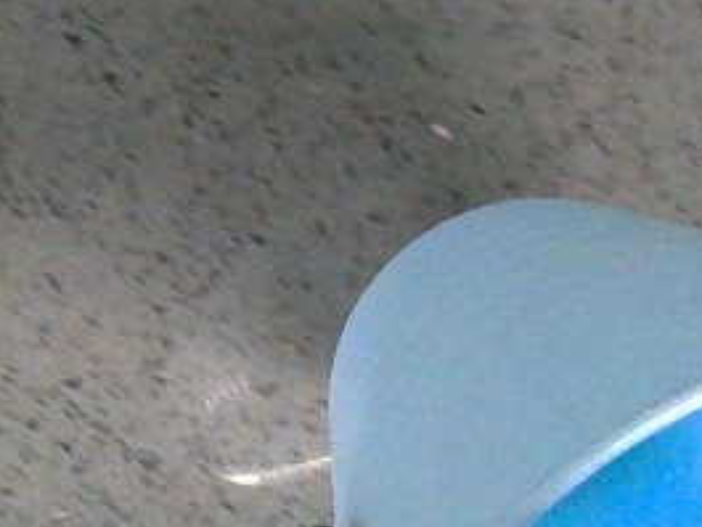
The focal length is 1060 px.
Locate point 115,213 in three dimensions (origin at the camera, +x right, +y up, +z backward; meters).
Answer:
(-0.041, 0.009, -0.183)

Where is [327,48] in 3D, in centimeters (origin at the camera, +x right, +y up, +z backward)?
(-0.5, 3.8, -19.4)

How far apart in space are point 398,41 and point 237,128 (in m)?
0.034

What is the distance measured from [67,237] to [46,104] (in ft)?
0.075

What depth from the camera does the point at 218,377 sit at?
18.8 centimetres

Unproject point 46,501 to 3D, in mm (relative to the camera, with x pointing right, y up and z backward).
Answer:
(-54, -42, -180)

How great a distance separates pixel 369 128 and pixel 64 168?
0.181ft

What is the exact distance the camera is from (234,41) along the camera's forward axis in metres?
0.189

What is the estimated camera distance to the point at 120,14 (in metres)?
0.183

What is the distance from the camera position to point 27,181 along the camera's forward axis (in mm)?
179

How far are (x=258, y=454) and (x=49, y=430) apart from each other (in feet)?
0.124

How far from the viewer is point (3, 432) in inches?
6.99

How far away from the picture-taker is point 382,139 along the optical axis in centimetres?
19.6

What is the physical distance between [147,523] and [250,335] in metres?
0.039

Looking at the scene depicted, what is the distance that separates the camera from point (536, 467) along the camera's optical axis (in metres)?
0.074

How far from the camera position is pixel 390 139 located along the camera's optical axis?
0.645 feet

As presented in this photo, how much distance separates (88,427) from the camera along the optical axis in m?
0.182
